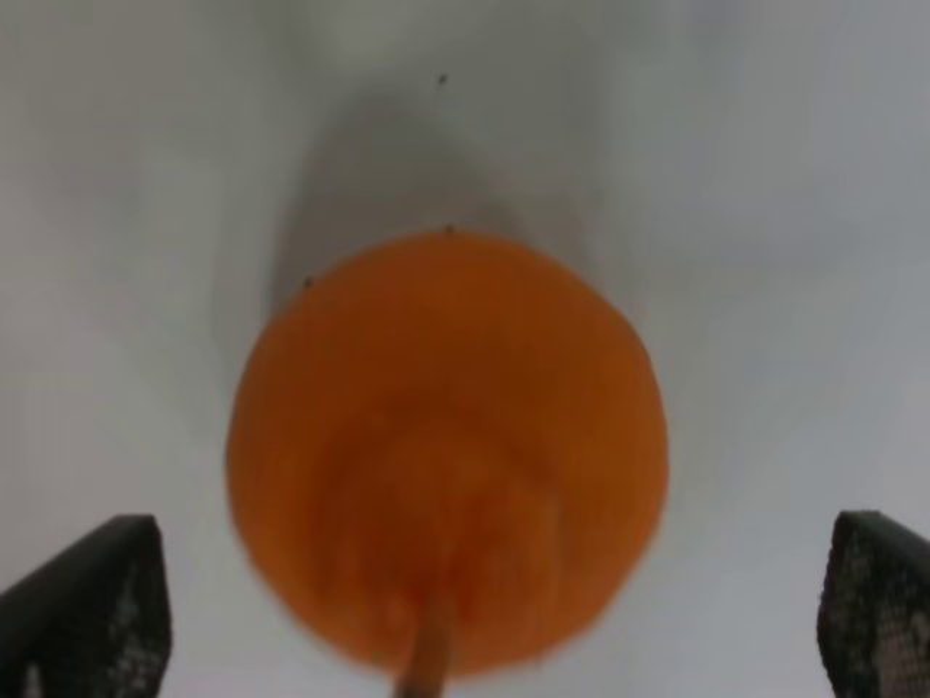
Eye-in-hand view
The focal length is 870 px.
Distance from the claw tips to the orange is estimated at 0.026 metres.
